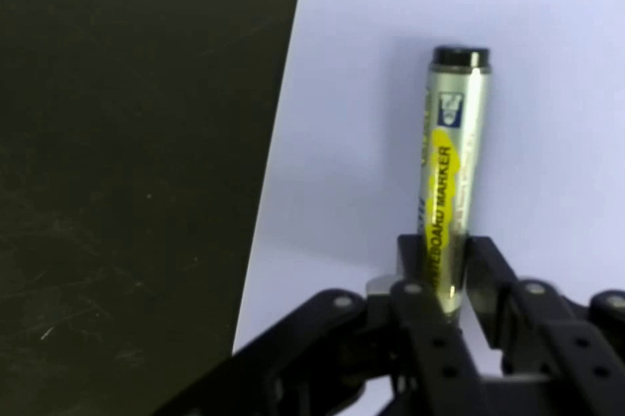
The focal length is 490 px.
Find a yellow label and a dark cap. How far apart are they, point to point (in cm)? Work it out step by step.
Yellow label: at (442, 149), depth: about 15.1 cm
Dark cap: at (454, 56), depth: about 14.3 cm
Difference in the image plane: about 2.6 cm
Depth difference = 15.1 - 14.3 = 0.8 cm
Total distance = sqrt(difference in the image plane^2 + depth difference^2) = sqrt(2.6^2 + 0.8^2) = 2.7 cm
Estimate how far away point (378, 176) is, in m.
0.176
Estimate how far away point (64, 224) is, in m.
0.184
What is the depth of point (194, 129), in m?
0.170
